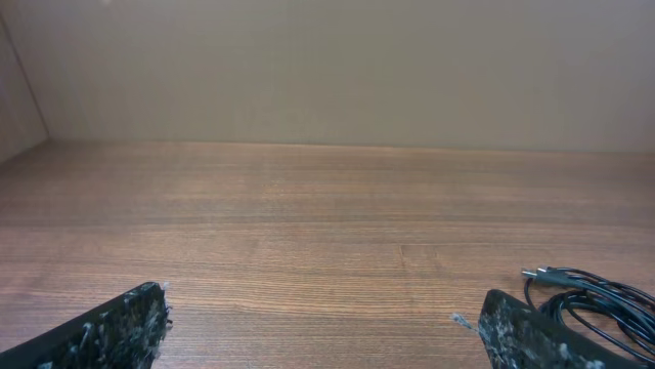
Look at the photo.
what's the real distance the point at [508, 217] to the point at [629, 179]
27.3 cm.
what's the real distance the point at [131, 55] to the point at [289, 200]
39.0 cm.
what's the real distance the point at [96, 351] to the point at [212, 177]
46.1 cm.
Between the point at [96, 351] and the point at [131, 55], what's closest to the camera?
The point at [96, 351].
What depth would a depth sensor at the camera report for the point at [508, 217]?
43.1 cm.
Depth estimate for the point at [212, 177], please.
50.8 cm.
